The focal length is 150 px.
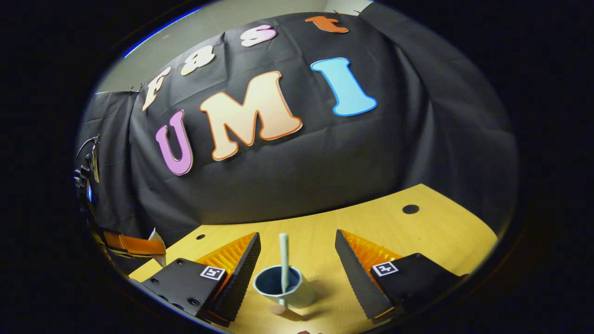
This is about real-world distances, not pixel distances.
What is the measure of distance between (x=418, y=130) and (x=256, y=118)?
65.3 cm

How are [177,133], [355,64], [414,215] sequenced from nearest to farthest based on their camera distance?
[414,215], [355,64], [177,133]

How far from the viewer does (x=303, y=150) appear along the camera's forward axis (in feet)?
1.687

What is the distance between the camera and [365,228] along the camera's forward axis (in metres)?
0.348

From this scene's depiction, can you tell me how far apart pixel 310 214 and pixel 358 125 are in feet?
1.382

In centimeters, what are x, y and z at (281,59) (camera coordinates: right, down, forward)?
(-6.6, -52.1, 44.6)

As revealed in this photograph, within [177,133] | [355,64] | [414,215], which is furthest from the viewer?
[177,133]

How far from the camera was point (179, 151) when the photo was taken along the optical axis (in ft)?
1.626

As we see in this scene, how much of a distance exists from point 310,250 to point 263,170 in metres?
0.354

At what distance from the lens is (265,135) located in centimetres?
51.6

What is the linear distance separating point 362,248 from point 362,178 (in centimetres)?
45.4

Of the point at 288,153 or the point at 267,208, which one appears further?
the point at 267,208

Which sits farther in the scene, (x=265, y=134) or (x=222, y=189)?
(x=222, y=189)

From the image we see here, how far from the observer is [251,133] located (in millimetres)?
516

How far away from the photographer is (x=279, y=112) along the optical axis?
495 mm

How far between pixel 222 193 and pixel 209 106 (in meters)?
0.426

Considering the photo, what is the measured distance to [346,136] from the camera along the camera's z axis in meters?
0.486

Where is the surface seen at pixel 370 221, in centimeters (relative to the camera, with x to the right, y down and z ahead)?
(21.0, 16.4, 37.2)

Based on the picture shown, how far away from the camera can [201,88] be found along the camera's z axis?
46.5 centimetres

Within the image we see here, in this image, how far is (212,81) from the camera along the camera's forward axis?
46.2 centimetres

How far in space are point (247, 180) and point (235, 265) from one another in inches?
19.81

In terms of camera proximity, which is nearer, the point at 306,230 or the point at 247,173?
the point at 306,230

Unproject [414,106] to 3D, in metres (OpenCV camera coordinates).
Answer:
(0.481, -0.300, 0.415)
